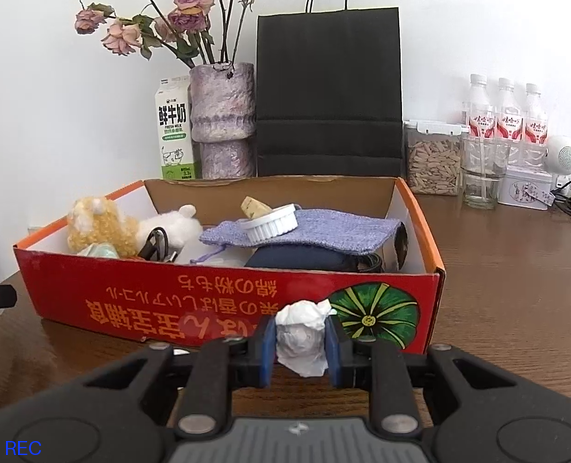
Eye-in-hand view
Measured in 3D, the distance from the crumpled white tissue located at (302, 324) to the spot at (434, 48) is 26 inches.
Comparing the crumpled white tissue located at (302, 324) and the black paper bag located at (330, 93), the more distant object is the black paper bag.
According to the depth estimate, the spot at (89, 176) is 35 inches from the camera.
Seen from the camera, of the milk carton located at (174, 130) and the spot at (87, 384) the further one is the milk carton located at (174, 130).
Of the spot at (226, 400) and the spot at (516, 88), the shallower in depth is the spot at (226, 400).
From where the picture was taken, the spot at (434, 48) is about 22 inches away.
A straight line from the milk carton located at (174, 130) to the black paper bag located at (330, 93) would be 13 inches long.
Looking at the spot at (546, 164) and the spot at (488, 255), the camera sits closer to the spot at (488, 255).
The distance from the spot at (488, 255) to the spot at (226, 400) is 14 inches.
